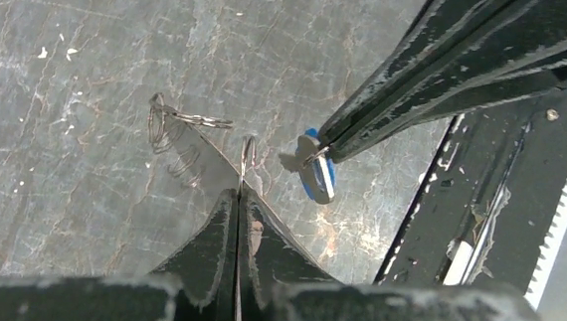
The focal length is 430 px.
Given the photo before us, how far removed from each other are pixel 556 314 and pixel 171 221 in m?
0.334

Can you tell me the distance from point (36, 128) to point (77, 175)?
0.181ft

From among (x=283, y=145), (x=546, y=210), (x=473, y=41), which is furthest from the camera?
(x=546, y=210)

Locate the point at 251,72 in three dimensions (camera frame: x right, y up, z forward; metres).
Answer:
(-0.031, 0.082, 0.394)

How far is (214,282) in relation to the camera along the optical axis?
0.249 feet

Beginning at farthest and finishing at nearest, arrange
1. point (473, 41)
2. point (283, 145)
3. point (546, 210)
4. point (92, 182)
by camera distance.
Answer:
point (546, 210) > point (283, 145) > point (92, 182) > point (473, 41)

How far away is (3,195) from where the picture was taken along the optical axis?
1.083ft

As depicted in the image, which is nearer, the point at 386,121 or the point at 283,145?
the point at 386,121

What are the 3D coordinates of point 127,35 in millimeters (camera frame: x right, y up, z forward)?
(-144, 116, 381)

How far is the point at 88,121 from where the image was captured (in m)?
0.356

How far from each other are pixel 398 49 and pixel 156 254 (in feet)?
0.936

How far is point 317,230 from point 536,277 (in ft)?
0.637

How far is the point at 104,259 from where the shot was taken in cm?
33.4

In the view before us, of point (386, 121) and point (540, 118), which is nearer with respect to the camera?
point (386, 121)

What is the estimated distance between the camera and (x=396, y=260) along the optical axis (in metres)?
0.376

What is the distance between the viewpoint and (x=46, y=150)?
344 millimetres

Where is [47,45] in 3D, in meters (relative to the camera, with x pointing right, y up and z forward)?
(-0.213, 0.104, 0.365)

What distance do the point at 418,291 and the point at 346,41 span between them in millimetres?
407

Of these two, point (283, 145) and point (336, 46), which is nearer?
point (283, 145)

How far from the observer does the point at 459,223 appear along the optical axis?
39.3 centimetres

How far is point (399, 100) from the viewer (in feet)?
0.373

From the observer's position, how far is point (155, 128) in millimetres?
366
